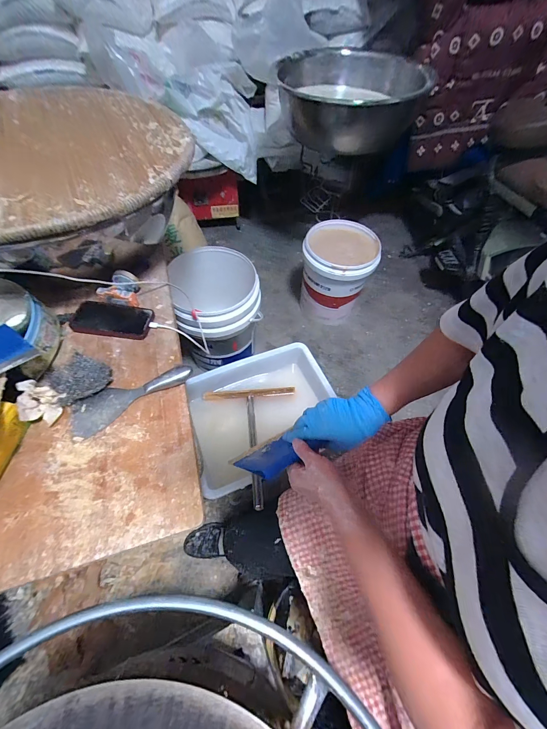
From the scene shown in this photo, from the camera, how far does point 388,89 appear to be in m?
0.964

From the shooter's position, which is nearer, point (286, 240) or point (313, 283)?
point (313, 283)

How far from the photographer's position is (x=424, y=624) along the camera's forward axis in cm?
26.0

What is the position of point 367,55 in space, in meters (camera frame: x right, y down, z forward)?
(0.362, -1.196, 1.090)

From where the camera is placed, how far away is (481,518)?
215 millimetres

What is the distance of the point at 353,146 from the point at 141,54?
3.418 feet

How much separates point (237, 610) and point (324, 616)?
166 millimetres

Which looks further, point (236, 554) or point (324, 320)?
point (324, 320)

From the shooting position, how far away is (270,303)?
4.663 feet

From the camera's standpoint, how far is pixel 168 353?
0.572m

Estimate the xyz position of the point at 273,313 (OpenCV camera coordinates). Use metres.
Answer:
(0.001, -0.253, 1.385)

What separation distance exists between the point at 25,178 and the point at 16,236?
17.5cm

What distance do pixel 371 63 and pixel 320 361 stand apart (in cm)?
116.7

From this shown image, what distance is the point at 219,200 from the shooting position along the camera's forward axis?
1.628 metres

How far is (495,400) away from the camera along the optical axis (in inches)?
9.03

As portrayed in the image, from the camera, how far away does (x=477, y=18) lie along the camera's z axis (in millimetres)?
877

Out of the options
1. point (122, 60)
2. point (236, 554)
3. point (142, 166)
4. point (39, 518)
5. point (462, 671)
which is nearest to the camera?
point (462, 671)

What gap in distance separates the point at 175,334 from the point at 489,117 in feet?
5.085

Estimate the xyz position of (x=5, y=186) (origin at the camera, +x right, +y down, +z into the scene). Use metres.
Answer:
(-0.467, -0.312, 0.491)

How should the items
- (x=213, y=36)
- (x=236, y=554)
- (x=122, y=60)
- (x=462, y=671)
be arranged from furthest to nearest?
(x=213, y=36) > (x=122, y=60) > (x=236, y=554) > (x=462, y=671)

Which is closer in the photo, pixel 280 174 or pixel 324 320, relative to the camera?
pixel 324 320

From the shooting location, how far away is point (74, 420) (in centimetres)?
48.8

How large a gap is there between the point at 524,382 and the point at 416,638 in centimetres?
24.6
